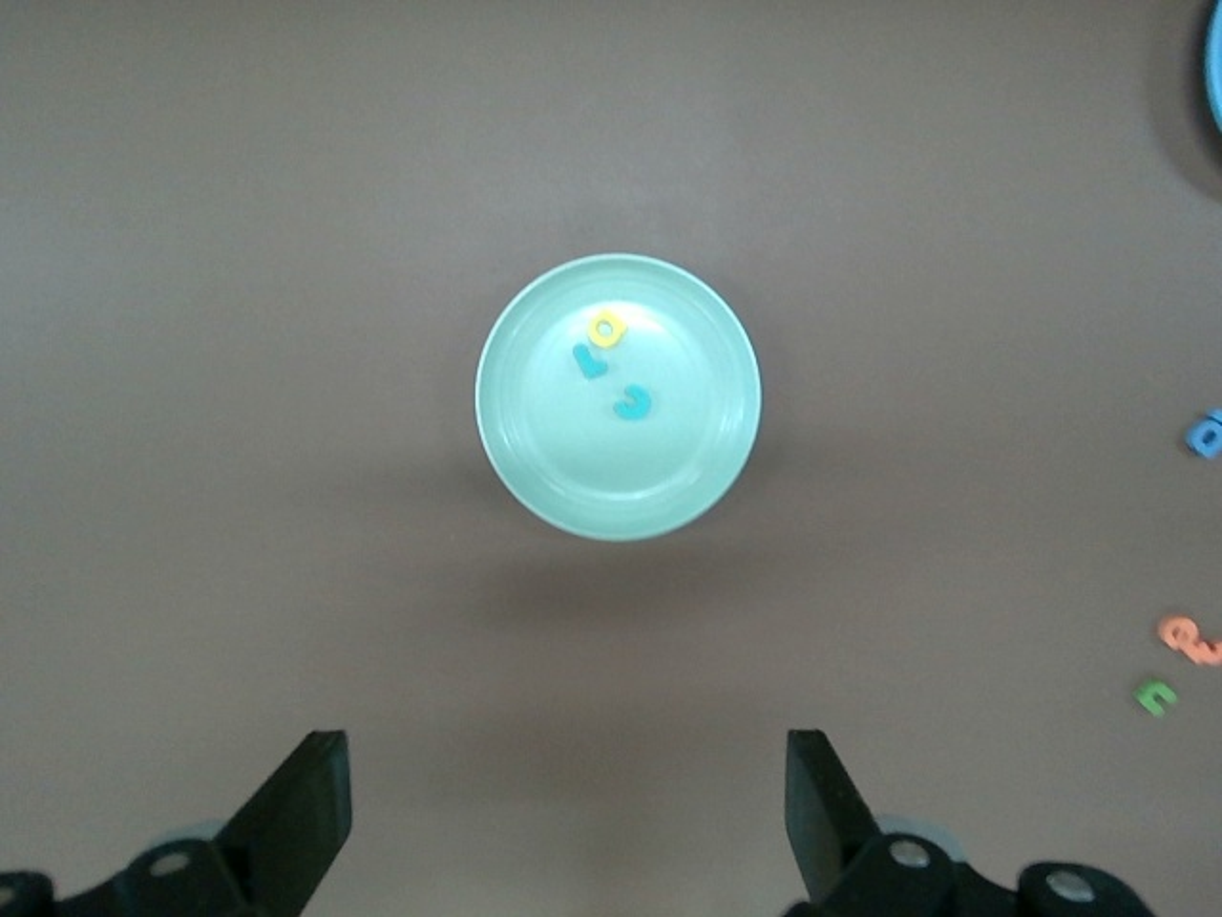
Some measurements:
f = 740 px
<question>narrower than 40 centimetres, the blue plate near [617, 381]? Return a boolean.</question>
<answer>True</answer>
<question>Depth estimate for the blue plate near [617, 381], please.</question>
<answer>Roughly 52.6 centimetres</answer>
